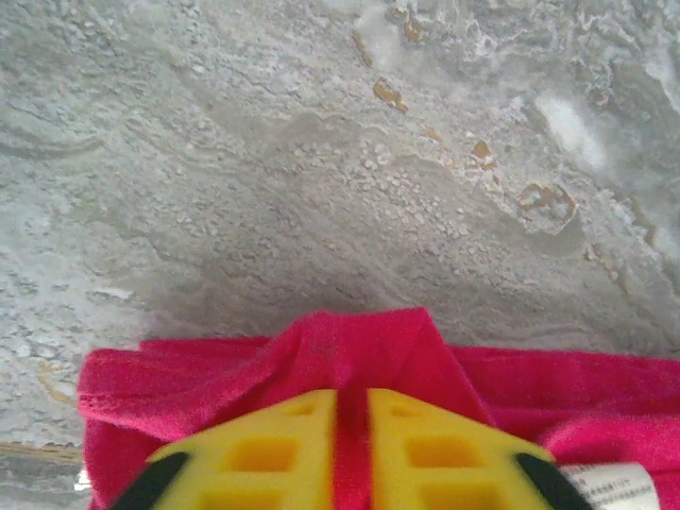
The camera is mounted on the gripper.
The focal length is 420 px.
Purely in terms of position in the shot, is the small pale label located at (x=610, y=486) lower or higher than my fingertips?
lower
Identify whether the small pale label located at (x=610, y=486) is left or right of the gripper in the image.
right
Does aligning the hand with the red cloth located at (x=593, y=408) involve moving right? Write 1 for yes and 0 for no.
1
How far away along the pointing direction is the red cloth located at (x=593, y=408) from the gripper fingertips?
approximately 2 centimetres
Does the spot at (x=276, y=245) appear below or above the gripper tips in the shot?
above
